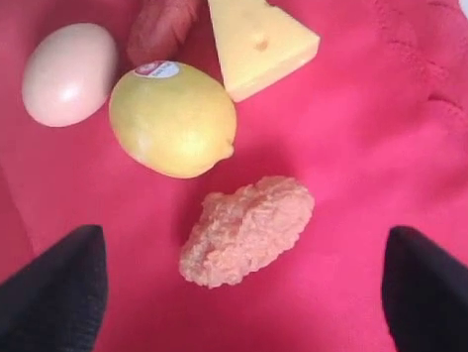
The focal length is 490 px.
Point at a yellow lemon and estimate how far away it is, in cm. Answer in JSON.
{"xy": [171, 114], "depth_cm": 20.9}
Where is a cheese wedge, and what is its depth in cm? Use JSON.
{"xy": [263, 45], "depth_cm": 22.8}
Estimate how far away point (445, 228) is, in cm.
22.5
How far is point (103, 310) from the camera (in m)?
0.116
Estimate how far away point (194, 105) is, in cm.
21.2
